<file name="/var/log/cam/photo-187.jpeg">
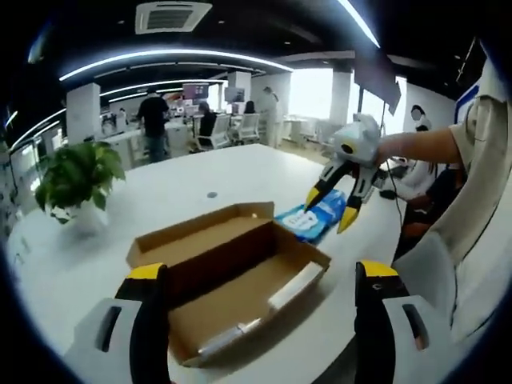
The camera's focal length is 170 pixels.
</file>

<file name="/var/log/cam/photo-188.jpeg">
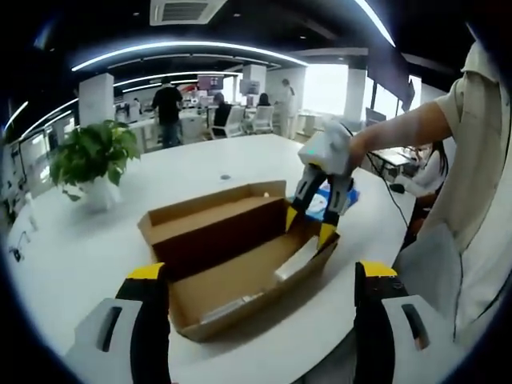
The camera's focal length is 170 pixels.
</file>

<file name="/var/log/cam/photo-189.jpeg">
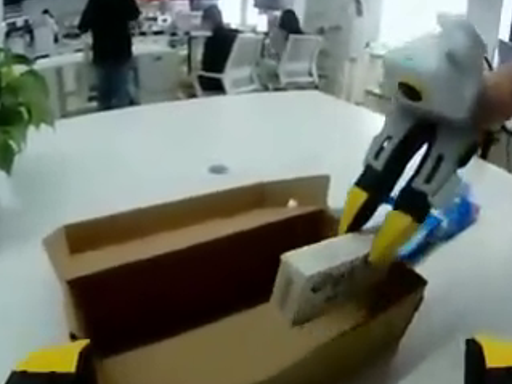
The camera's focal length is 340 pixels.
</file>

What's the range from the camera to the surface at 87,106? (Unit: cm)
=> It's about 282.9 centimetres away.
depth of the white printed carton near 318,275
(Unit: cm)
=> Approximately 22.7 centimetres.
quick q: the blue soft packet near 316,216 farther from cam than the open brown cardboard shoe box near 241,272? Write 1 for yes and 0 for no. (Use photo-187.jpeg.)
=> 1
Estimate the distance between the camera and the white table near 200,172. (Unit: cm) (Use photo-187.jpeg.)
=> 79.0 centimetres from the camera.
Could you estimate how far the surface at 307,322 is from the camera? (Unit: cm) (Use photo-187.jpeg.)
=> I'd estimate 22.7 centimetres.
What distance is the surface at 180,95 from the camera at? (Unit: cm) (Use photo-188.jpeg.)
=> 219.9 centimetres from the camera.
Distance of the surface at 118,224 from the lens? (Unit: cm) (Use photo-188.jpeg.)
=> It's about 35.0 centimetres away.
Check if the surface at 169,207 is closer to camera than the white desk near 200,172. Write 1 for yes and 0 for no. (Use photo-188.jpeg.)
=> 1
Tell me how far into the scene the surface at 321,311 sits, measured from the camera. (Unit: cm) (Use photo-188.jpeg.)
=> The camera is 22.5 centimetres from the surface at 321,311.
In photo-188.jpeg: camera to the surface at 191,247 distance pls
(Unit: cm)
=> Its depth is about 27.1 centimetres.
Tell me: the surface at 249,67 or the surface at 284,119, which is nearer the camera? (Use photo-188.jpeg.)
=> The surface at 284,119.
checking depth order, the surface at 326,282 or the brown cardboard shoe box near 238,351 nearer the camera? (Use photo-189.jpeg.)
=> the surface at 326,282
